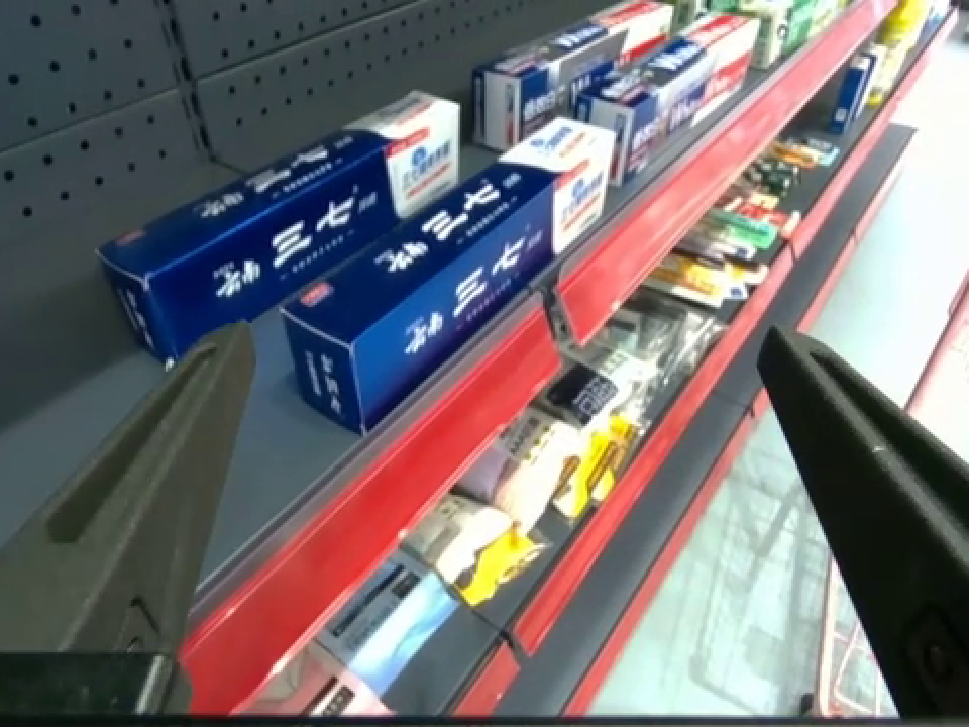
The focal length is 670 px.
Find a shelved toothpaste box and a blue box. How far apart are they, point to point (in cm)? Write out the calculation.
Shelved toothpaste box: pixel (527, 83), depth ~ 46.7 cm
Blue box: pixel (402, 604), depth ~ 64.4 cm
Offset across the image ~ 43.6 cm
Depth offset = 64.4 - 46.7 = 17.7 cm
Straight-line distance = sqrt(offset across the image**2 + depth offset**2) = sqrt(43.6**2 + 17.7**2) = 47.1 cm
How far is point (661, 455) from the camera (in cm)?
85.7
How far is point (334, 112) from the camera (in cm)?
59.2
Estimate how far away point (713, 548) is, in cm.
128.2
